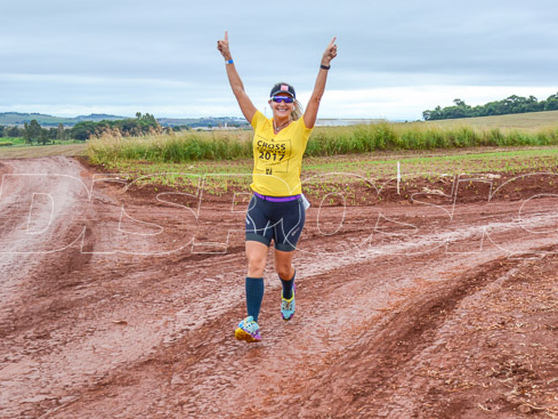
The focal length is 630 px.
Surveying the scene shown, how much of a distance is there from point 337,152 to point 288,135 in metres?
23.2

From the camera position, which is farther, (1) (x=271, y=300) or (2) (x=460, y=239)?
(2) (x=460, y=239)

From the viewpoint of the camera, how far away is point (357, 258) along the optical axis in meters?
8.72

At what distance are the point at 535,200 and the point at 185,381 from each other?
1091 centimetres

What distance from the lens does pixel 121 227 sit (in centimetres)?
1139

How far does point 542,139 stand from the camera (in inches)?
1441

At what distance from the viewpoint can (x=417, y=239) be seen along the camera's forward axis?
9.90 m

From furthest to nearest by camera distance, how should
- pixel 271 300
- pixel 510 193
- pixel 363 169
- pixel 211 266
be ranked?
pixel 363 169
pixel 510 193
pixel 211 266
pixel 271 300

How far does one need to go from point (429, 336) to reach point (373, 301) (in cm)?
123

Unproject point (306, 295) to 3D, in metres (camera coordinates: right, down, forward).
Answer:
(0.31, 0.94, 7.09)

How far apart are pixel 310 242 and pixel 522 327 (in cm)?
463

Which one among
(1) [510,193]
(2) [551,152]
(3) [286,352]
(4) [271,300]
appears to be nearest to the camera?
(3) [286,352]

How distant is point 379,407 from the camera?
4272mm

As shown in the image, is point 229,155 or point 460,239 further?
point 229,155

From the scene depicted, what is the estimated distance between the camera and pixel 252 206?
18.9 feet

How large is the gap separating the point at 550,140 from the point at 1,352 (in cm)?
3677

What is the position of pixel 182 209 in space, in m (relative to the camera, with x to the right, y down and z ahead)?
(-2.08, -0.02, 13.59)

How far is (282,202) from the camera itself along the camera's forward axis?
566 centimetres

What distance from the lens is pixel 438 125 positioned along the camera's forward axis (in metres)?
33.6

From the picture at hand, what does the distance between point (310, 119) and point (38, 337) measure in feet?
10.3

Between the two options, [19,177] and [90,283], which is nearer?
[90,283]

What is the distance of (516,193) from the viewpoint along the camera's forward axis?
48.0 feet

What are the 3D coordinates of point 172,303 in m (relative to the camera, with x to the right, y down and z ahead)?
(-1.13, 0.99, 6.82)
